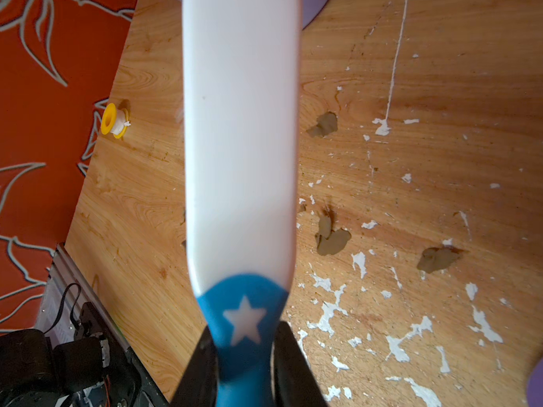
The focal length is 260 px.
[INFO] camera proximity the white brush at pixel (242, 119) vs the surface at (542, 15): The white brush at pixel (242, 119)
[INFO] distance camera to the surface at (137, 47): 49 cm
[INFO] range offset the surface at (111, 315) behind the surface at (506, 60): 22 cm
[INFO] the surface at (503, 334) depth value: 18 cm
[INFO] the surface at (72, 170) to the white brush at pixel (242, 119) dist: 67 cm
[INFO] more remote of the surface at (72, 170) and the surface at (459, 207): The surface at (72, 170)
